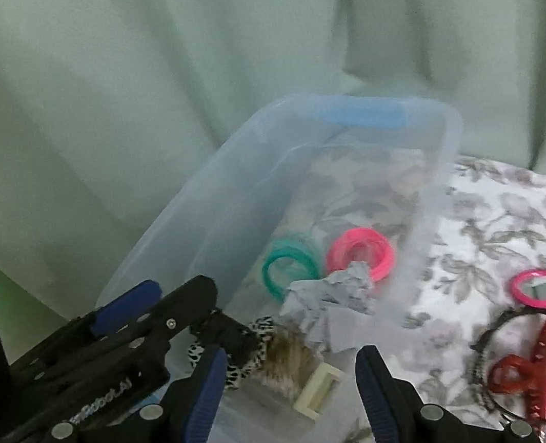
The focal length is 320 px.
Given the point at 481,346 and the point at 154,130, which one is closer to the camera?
the point at 481,346

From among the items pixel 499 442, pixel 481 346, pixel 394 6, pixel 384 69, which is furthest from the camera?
pixel 384 69

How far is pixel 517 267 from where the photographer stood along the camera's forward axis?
25.7cm

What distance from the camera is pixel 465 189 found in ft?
1.161

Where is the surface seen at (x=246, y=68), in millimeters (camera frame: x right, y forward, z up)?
(-34, 369, 195)

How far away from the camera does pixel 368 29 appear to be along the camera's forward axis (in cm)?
33.5

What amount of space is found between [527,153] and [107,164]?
0.529 metres

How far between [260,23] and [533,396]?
47.0 cm

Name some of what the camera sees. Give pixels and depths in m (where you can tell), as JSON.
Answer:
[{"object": "black headband", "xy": [483, 341], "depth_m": 0.224}, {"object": "pink mirror", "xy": [541, 287]}, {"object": "paper", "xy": [328, 297]}, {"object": "leopard scrunchie", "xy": [254, 363]}]

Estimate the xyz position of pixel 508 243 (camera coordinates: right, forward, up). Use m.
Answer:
(0.259, 0.280, -0.015)

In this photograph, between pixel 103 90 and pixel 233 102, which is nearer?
pixel 103 90

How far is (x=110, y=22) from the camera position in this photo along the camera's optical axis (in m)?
0.270

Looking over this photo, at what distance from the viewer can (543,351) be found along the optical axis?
17.6cm

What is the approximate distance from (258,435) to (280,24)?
1.439 feet

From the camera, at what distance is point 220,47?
1.148 ft

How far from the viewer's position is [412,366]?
23.7 cm

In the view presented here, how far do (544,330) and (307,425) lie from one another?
0.761ft

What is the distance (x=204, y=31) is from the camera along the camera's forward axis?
332 mm
